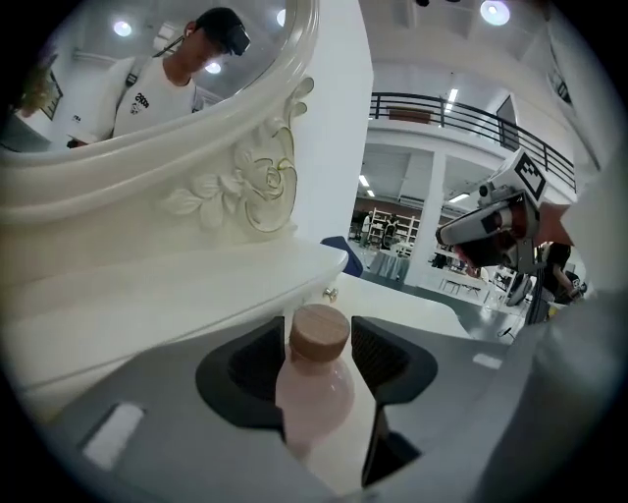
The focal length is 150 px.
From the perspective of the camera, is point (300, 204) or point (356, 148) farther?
point (356, 148)

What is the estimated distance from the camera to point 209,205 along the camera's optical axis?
0.153 meters

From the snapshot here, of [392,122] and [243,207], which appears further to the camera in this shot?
[392,122]

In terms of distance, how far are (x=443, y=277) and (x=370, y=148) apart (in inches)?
119.22

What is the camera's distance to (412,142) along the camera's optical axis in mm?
1851

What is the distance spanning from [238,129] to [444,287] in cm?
385.9

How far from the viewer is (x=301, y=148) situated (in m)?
0.274

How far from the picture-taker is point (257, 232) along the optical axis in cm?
23.1

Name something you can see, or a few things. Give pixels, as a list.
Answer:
- small drawer knob (332,294)
- small pink bottle (316,383)

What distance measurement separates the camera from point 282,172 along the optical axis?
9.35 inches

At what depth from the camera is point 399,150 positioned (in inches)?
84.69

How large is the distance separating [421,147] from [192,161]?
2.917m

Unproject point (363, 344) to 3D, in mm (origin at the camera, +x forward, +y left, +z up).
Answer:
(75, -27, -55)

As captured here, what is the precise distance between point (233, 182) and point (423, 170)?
3.689 meters

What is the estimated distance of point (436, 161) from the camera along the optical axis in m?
1.751

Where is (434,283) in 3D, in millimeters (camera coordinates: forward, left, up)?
(2650, -2540, -744)

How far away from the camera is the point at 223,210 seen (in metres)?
0.171

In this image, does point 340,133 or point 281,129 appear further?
point 340,133
